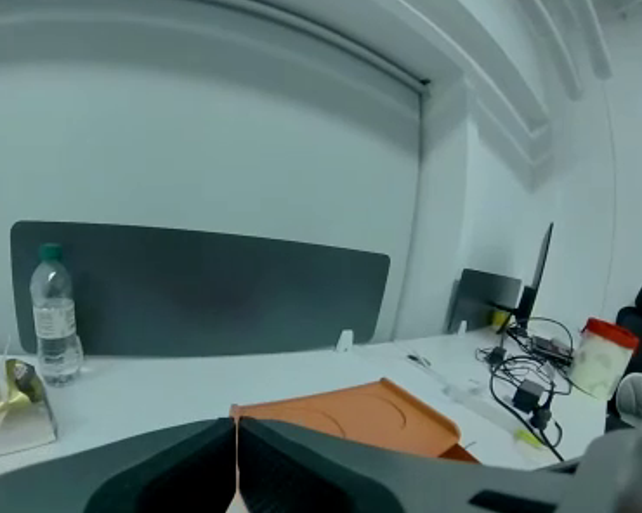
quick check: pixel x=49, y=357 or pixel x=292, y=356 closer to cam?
pixel x=49, y=357

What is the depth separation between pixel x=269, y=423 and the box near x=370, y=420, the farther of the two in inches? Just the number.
8.5

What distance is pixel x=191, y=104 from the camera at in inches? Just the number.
25.1

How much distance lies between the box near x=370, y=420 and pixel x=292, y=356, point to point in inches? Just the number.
12.1

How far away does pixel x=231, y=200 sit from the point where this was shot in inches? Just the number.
28.8

